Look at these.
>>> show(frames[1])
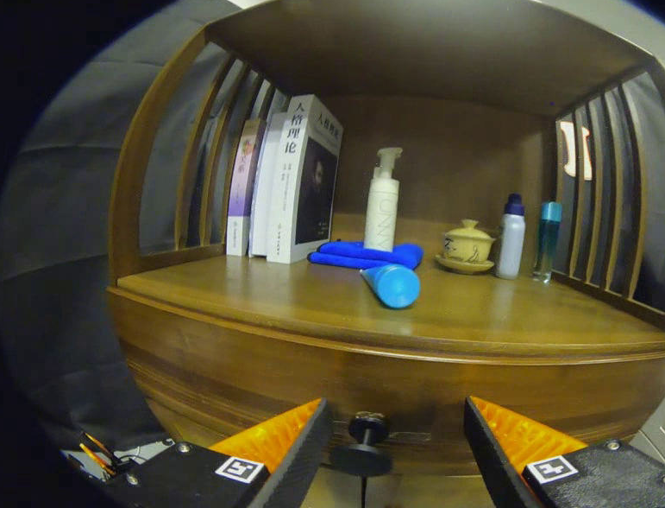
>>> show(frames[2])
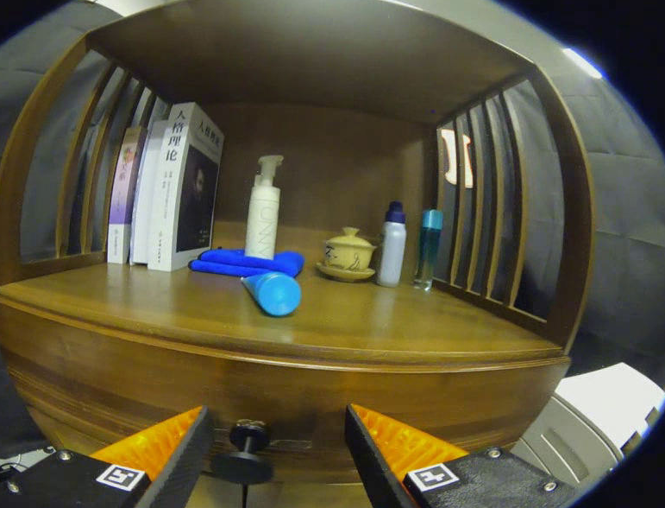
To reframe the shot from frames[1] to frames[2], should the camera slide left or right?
right

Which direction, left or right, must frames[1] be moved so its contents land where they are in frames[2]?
left

